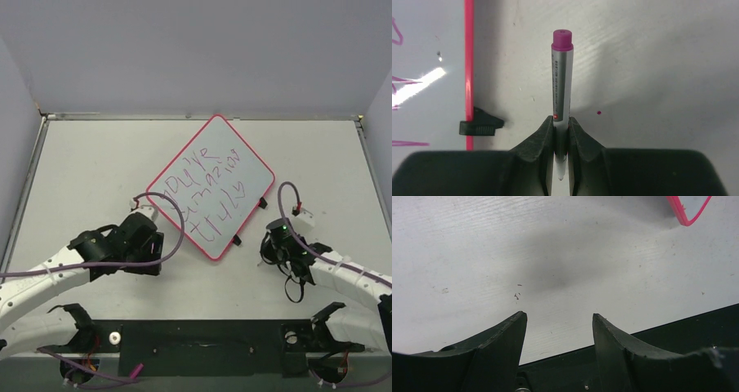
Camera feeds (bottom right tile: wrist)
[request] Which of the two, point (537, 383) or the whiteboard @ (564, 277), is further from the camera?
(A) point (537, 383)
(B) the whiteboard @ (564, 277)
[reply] A
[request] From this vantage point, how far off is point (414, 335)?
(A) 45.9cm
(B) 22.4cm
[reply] B
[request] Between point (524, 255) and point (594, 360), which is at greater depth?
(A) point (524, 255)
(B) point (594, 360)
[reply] B
